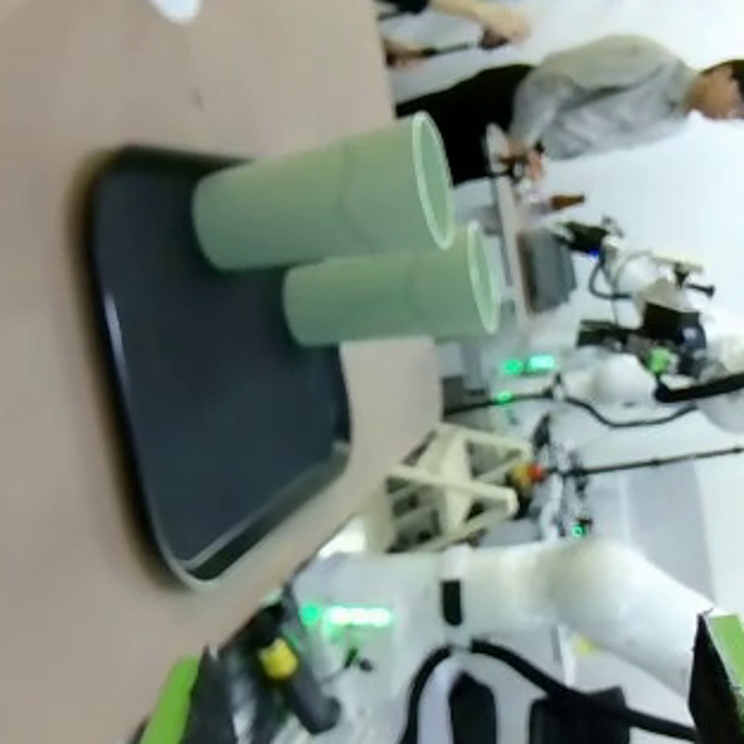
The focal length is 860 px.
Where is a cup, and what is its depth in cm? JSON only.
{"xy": [370, 191], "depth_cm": 52.2}
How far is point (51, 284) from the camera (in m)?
0.420
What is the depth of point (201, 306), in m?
0.569
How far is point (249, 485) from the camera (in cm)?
60.7
